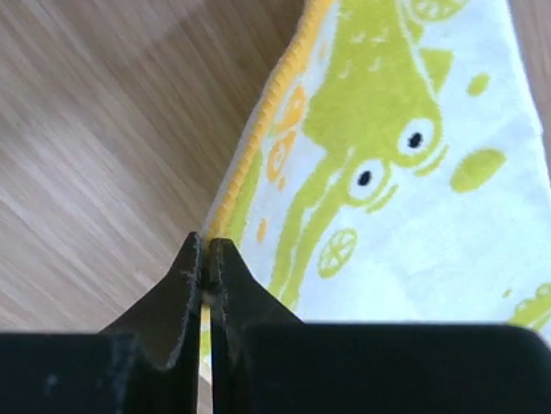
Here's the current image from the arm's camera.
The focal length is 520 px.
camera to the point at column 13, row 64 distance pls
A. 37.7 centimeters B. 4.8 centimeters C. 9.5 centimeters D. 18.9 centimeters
D.

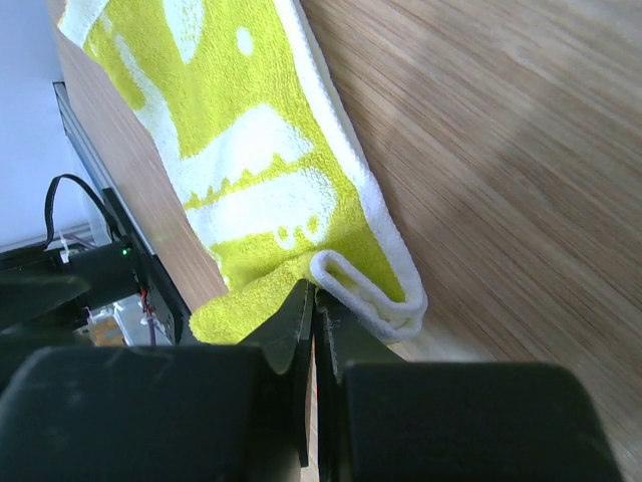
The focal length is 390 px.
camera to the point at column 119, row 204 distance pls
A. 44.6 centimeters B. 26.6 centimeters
A.

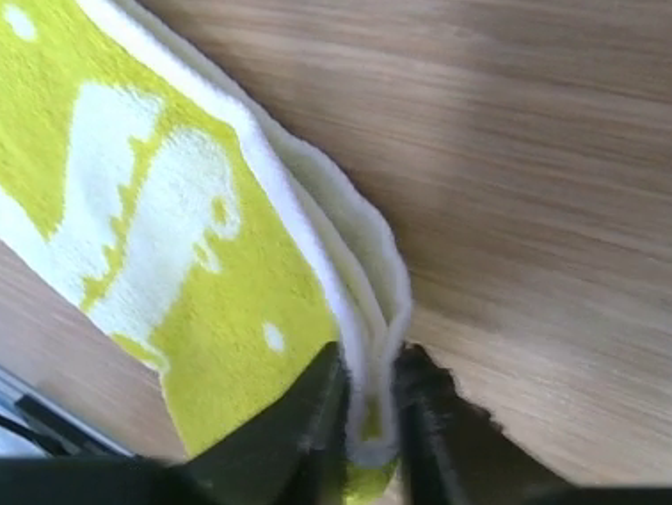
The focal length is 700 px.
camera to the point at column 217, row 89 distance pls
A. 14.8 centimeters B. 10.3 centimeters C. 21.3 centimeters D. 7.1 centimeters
A.

